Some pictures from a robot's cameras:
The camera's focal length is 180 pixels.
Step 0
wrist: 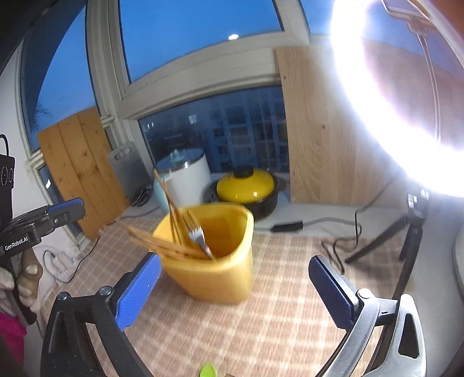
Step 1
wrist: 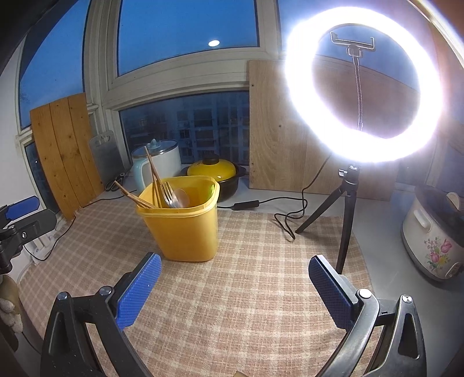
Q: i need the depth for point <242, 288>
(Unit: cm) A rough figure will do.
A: 29 centimetres.
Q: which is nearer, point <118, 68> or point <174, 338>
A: Point <174, 338>.
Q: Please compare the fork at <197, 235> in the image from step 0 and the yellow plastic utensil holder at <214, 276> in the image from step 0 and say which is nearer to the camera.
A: The yellow plastic utensil holder.
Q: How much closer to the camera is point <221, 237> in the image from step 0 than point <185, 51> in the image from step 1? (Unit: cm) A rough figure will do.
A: 13 centimetres.
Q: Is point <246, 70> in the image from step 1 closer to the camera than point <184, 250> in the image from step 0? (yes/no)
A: No.
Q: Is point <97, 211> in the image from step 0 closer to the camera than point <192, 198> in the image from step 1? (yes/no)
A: No.
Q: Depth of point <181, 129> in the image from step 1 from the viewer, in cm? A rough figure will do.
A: 64 centimetres.
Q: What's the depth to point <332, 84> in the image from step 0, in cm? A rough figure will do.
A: 29 centimetres.
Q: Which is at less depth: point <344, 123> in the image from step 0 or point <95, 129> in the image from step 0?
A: Point <344, 123> in the image from step 0.
